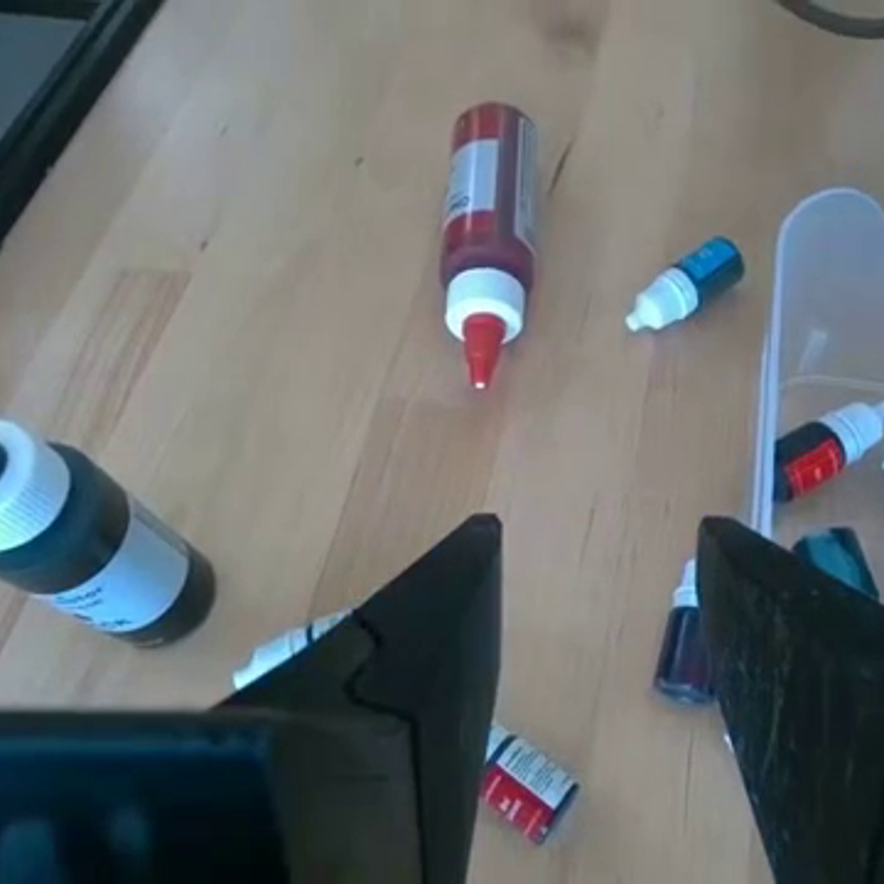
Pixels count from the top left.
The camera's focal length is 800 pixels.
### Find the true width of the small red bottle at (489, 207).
around 3 centimeters

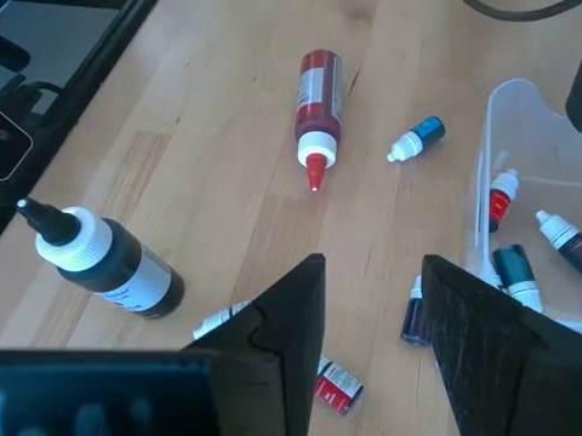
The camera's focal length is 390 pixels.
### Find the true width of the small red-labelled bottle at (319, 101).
around 3 centimeters

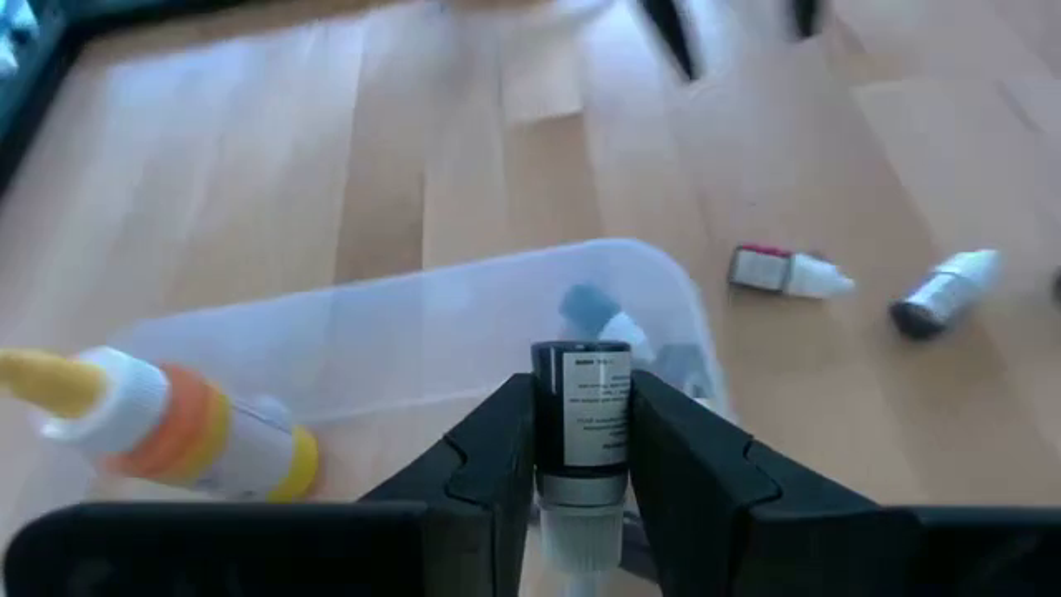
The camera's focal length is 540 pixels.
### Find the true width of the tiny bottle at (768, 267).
around 2 centimeters

